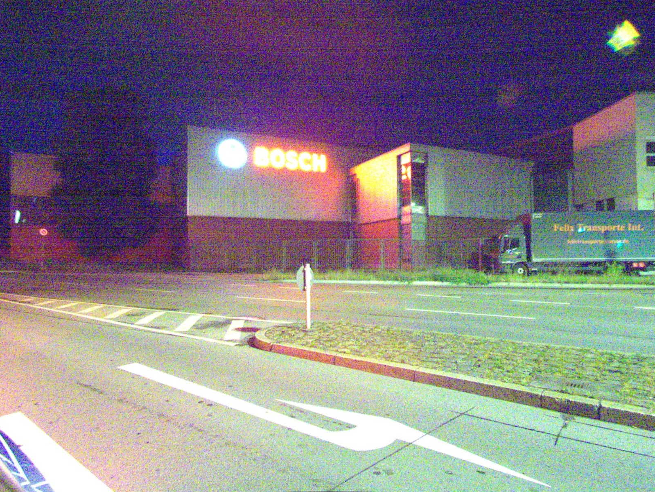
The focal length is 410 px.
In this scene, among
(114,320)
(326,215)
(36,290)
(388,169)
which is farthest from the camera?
(326,215)

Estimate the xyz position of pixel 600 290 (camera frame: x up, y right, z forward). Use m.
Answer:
(-1.71, 10.98, 16.32)

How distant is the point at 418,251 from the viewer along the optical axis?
98.0ft

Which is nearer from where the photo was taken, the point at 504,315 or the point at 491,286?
the point at 504,315

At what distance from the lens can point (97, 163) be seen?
3654 centimetres

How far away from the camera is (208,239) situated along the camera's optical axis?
3416 centimetres

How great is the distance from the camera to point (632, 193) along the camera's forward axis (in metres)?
26.6

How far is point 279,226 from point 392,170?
11202mm

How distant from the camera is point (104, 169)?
122 feet

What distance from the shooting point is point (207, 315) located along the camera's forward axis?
975 cm

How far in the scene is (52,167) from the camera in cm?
4309

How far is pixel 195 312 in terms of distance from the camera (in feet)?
33.3

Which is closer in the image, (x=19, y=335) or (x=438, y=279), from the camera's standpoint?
(x=19, y=335)

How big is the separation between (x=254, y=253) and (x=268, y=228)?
20.3ft

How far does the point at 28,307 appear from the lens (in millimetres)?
11509

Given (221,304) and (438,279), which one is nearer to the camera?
(221,304)

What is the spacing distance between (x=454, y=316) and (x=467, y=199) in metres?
26.3

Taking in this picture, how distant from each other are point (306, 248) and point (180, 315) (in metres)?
28.4

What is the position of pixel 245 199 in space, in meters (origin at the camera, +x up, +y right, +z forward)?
(3.91, -7.10, 35.53)

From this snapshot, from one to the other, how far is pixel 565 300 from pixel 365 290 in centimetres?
666

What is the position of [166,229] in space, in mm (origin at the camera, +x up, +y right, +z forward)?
(1835, -18736, 47638)

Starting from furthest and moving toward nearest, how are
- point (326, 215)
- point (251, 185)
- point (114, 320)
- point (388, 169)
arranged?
point (326, 215) → point (251, 185) → point (388, 169) → point (114, 320)

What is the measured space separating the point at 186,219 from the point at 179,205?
5.21 m
